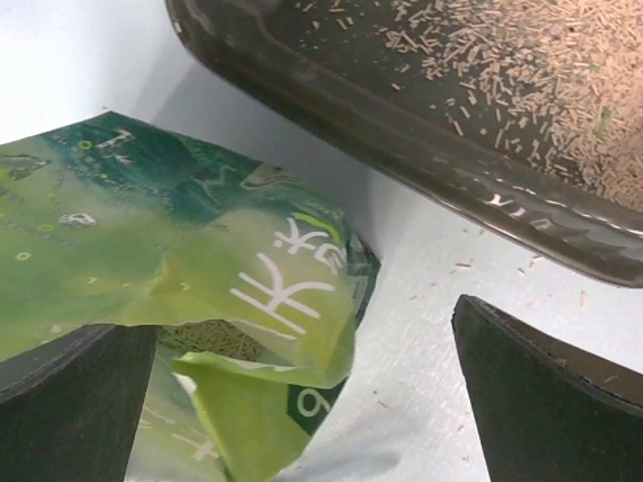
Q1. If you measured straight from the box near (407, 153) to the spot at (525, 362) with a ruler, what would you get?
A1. around 173mm

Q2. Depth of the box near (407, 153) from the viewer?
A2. around 261mm

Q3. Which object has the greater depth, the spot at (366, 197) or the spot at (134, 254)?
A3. the spot at (366, 197)

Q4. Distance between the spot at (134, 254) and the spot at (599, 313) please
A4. around 295mm

